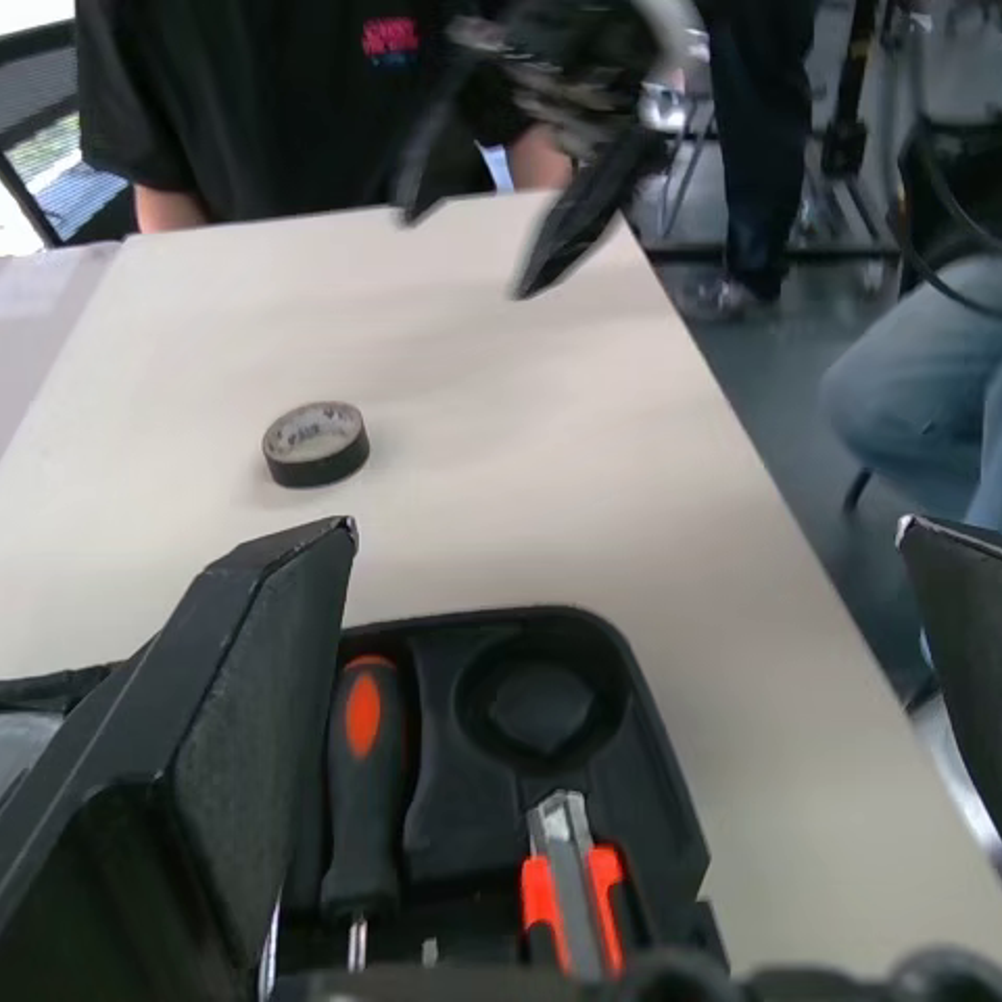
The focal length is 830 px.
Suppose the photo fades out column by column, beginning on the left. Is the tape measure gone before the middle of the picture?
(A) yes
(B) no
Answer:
A
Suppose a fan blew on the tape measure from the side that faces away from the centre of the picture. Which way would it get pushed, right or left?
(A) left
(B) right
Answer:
B
